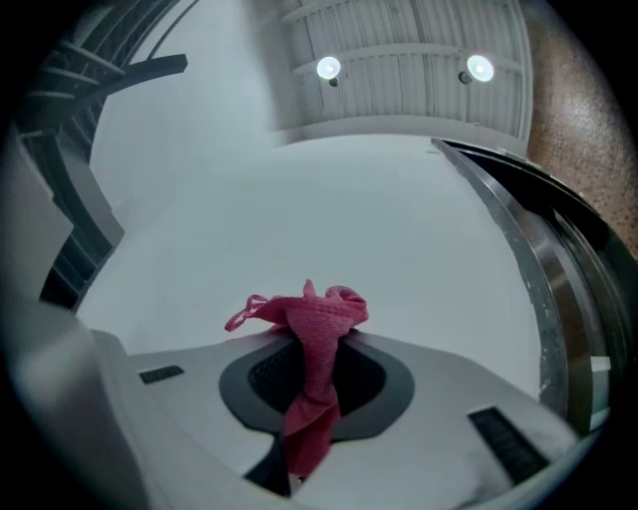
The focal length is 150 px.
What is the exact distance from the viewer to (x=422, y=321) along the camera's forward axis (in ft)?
0.397

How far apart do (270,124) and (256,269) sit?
3670 mm

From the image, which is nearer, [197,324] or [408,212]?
[197,324]

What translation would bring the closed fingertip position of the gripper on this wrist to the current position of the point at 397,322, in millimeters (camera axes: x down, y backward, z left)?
(12, -20, -81)

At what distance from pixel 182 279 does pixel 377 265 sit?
1.083 ft

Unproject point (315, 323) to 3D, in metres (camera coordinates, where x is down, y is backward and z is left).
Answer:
(0.039, -0.079, 0.002)

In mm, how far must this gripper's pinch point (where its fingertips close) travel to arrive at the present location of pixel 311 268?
92

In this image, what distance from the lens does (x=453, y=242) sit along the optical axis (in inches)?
7.06

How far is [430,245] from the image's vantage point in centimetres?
18.4

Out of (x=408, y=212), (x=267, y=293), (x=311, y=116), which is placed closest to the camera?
(x=267, y=293)

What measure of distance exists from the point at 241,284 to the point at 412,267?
0.223 meters

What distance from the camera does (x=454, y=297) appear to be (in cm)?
12.8

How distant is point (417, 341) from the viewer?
0.110 m

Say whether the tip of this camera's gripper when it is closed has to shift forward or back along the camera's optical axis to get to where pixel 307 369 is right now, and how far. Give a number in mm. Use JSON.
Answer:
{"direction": "back", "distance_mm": 31}

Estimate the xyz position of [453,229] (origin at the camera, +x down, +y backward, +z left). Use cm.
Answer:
(-3.9, -19.7, -21.8)

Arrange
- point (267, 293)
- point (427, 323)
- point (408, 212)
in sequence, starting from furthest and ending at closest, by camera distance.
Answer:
1. point (408, 212)
2. point (267, 293)
3. point (427, 323)

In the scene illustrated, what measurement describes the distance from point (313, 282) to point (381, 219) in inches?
6.28

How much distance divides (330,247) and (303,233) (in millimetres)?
60

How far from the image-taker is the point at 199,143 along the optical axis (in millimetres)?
1573

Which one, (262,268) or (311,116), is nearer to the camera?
(262,268)

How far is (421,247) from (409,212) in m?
0.094

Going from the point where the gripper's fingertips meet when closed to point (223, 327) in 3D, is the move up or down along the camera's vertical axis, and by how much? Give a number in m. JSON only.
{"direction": "down", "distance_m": 0.033}

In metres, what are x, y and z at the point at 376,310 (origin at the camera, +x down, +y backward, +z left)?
(0.057, -0.139, -0.056)

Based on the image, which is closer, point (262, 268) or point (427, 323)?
point (427, 323)

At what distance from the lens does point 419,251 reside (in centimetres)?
18.1

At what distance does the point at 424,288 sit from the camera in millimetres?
144

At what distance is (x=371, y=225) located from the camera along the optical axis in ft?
0.774
